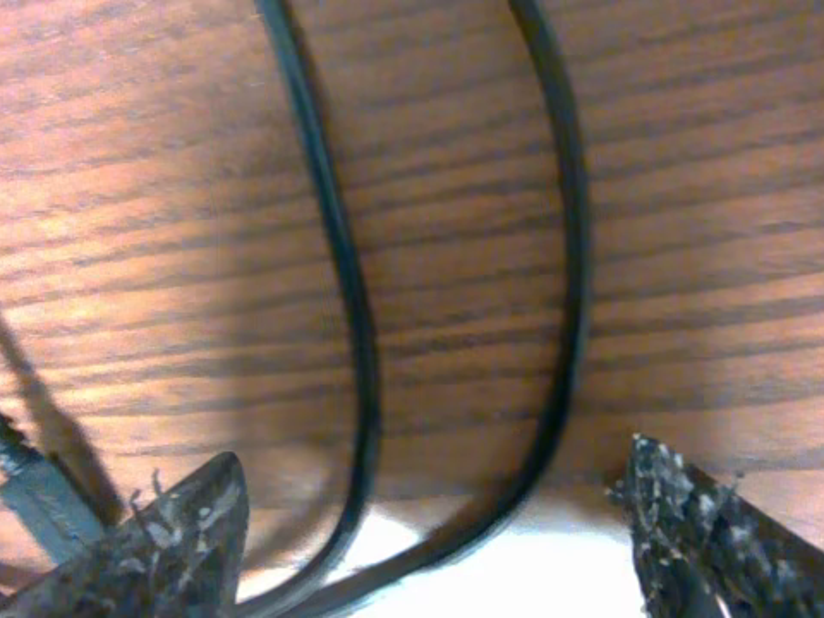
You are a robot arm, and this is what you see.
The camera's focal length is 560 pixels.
So is the plug near 42,495 left of the fingers, or right of them? -> left
